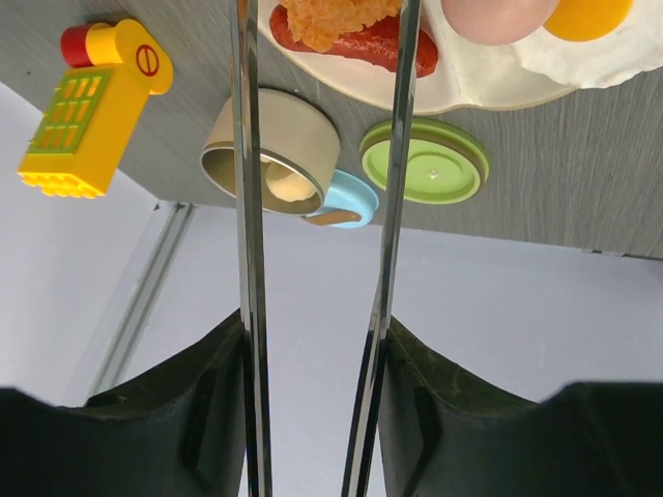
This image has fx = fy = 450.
The remaining forward travel before the fingers are even with the sausage @ (380, 44) is 16 cm.
For alignment with the steel bowl @ (296, 124), the direction of travel is left.
The distance separating the yellow toy @ (89, 109) from the fingertips is 27 cm.
Ignoring sideways offset, the steel bowl @ (296, 124) is ahead of the fingertips along the gripper's axis by 23 cm.
The side of the gripper that the sausage @ (380, 44) is on is the right.
The green lid @ (424, 159) is located 27 cm from the end effector's fingertips.
